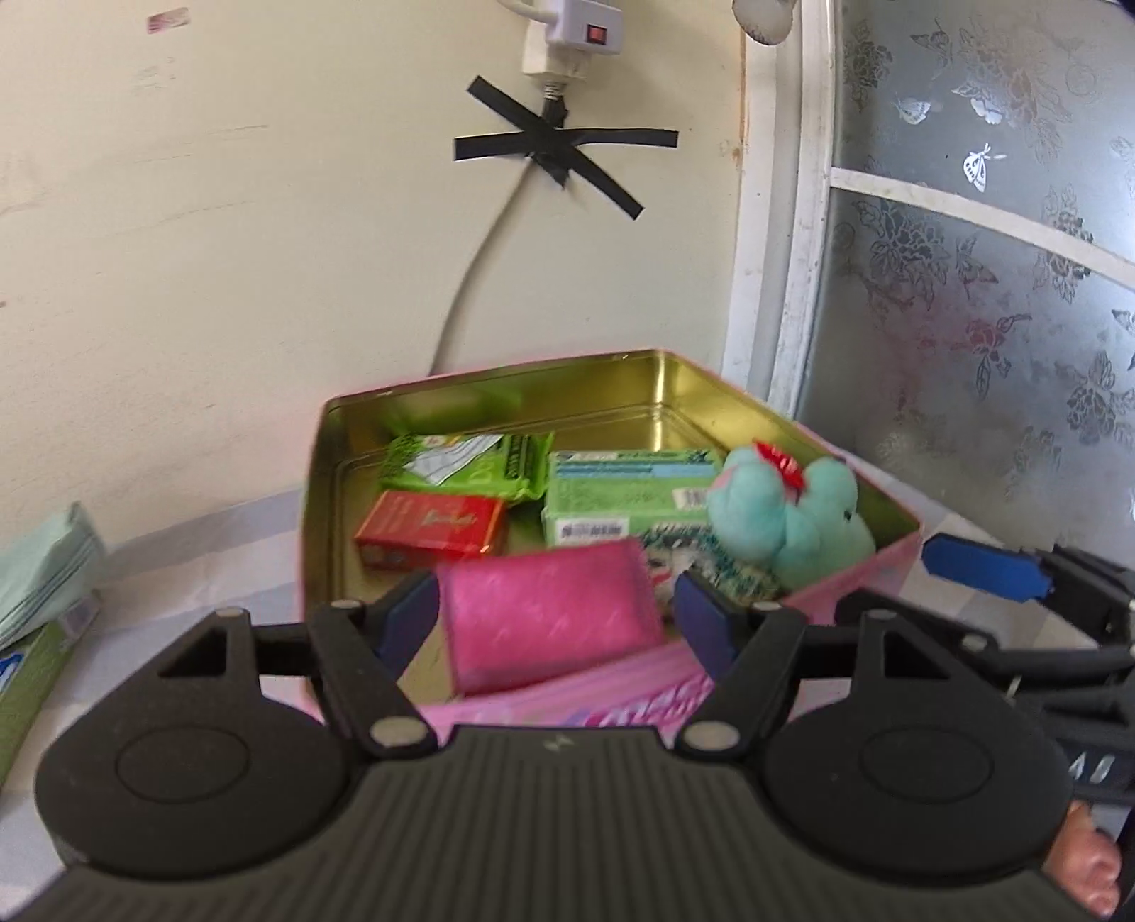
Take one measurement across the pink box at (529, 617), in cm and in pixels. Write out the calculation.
Actual size ~ 9.4 cm
Endpoints: (445, 632), (655, 597)
Size in pixels = sqrt((655 - 445)**2 + (632 - 597)**2) = 213 px
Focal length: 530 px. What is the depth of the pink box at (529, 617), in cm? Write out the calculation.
Distance = focal length * actual size / size in pixels = 530 * 9.4 / 213 = 23.4 cm
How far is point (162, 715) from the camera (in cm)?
5.3
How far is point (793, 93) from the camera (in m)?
0.429
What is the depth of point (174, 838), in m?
0.035
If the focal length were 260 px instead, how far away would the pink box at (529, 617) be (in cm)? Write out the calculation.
Distance = focal length * actual size / size in pixels = 260 * 9.4 / 213 = 11.5 cm
